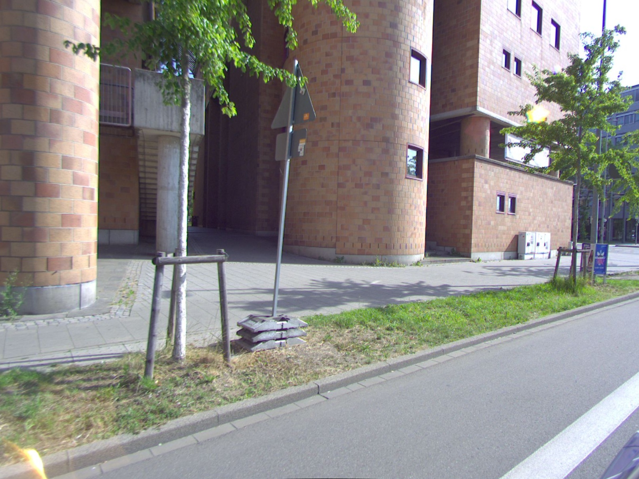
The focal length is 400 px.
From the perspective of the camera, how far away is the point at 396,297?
308 inches

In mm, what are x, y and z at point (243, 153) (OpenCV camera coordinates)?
(-4308, -4717, 22689)

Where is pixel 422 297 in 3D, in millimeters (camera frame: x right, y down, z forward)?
(2110, 1132, 8049)

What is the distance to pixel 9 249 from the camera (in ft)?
18.1

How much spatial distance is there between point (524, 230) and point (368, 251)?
416 inches

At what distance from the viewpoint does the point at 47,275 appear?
5.61 metres

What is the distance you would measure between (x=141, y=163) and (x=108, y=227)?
7.81 feet

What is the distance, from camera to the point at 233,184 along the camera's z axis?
83.6 ft

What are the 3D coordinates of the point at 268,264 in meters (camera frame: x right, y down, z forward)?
(-1.46, 0.71, 11.60)

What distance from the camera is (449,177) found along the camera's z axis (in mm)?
17996

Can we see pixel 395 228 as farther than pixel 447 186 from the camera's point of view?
No

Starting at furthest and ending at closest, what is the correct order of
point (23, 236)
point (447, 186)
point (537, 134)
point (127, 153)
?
point (447, 186), point (127, 153), point (537, 134), point (23, 236)

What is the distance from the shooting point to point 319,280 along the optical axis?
9.39m

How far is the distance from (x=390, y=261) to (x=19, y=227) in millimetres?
10687

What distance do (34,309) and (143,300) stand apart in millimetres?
1456

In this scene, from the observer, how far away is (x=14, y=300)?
5487 mm

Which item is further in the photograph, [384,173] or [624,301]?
[384,173]

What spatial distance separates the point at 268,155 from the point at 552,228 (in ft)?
54.5

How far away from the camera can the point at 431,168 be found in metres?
18.7

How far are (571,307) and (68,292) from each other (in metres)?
8.75

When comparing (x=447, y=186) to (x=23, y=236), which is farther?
(x=447, y=186)

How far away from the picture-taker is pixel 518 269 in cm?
1429

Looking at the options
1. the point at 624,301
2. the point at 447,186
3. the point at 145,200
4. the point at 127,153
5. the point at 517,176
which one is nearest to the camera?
the point at 624,301
